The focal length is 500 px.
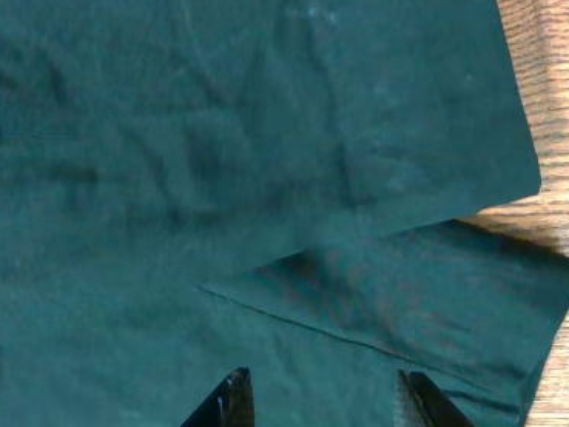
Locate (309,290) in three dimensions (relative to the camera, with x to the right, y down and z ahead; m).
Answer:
(0.009, 0.028, 0.181)

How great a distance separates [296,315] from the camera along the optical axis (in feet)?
0.605

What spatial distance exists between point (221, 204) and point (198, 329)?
54 millimetres

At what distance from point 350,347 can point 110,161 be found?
11.5 cm

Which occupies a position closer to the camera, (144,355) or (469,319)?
(469,319)

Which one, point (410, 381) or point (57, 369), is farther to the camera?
point (57, 369)

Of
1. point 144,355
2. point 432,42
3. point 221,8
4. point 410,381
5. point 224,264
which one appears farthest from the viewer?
point 144,355

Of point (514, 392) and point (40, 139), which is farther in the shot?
point (40, 139)

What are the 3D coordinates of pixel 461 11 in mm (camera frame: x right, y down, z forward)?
(51, -58, 139)

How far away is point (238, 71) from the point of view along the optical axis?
0.169 m

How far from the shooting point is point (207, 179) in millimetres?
185

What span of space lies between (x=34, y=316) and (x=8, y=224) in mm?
42

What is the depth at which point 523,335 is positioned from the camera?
0.515 ft

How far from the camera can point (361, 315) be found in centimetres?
17.6

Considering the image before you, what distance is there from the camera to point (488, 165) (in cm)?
14.9

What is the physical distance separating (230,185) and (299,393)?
0.275 feet

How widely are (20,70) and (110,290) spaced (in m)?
0.092

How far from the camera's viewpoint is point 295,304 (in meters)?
0.184

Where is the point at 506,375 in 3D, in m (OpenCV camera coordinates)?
(0.076, 0.055, 0.164)

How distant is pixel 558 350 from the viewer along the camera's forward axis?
15.8 cm

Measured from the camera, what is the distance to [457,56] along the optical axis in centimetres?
14.3

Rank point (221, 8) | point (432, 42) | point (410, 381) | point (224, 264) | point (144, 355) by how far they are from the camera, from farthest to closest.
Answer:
point (144, 355), point (224, 264), point (221, 8), point (432, 42), point (410, 381)

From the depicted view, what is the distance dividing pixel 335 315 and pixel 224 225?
5.2 centimetres
